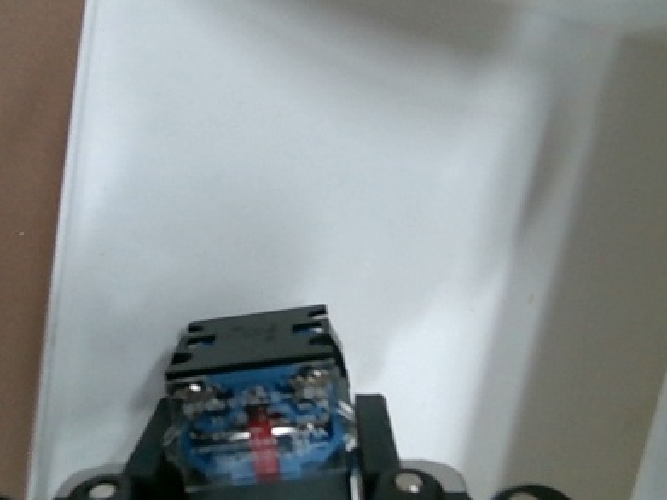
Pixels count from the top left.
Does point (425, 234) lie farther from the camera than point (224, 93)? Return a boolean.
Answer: True
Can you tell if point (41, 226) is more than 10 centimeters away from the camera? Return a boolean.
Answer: True
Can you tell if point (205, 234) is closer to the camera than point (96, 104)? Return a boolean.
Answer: False
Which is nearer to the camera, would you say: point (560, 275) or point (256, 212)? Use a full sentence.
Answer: Of point (560, 275) and point (256, 212), the camera is closer to point (256, 212).
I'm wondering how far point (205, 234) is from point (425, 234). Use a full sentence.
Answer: Going straight from point (425, 234) to point (205, 234) covers 6.4 centimeters.
